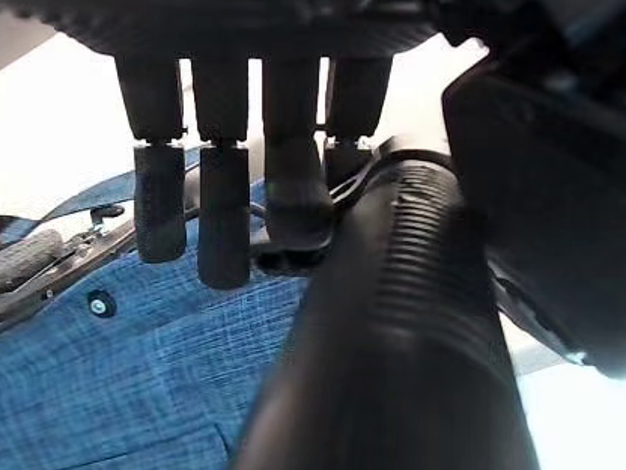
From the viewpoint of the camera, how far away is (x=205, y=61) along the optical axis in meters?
0.089

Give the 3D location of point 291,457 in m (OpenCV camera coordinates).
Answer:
(-0.002, 0.020, 0.042)

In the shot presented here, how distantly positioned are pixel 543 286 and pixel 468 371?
0.035m

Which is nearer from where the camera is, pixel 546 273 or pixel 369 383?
pixel 369 383

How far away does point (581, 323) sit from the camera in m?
0.078

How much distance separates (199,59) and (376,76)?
0.154ft

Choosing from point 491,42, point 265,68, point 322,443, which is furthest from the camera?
point 265,68

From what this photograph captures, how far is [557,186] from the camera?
0.063m

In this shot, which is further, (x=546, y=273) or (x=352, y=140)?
(x=352, y=140)

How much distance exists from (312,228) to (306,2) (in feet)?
0.161

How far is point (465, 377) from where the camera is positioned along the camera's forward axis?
0.051 m

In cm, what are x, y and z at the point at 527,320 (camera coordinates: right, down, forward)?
(3.9, 1.5, 9.0)

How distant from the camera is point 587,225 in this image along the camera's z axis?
64 mm

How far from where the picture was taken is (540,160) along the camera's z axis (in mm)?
63

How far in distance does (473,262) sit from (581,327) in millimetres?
24

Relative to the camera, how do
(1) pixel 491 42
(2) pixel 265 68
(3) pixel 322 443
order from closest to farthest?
(3) pixel 322 443 < (1) pixel 491 42 < (2) pixel 265 68

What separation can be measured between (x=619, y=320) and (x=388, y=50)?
58 millimetres

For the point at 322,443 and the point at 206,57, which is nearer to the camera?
the point at 322,443

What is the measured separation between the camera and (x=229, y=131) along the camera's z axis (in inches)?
4.63

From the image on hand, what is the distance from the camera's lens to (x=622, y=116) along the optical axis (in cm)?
5.2

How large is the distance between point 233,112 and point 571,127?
0.077 meters

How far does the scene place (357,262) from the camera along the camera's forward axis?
2.63 inches

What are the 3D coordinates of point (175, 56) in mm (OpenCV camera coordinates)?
(-27, -35, 87)
